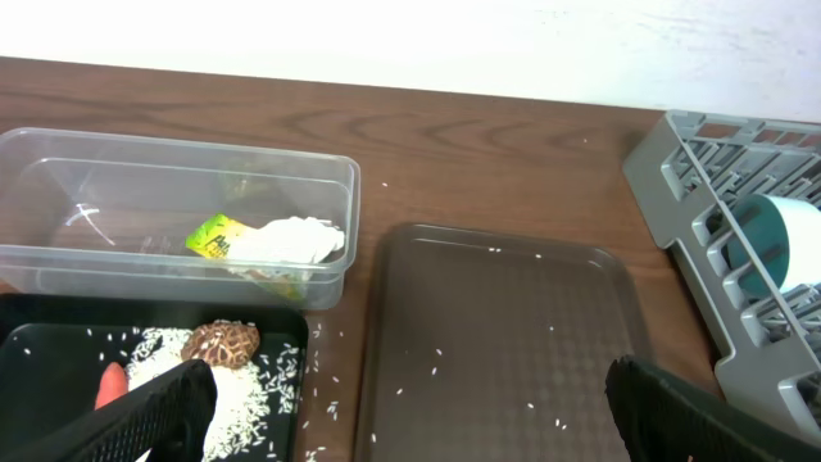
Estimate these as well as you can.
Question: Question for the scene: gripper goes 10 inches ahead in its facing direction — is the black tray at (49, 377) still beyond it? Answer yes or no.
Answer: no

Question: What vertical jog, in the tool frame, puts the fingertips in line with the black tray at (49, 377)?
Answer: down: 7.4 inches

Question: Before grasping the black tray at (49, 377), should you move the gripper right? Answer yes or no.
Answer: no

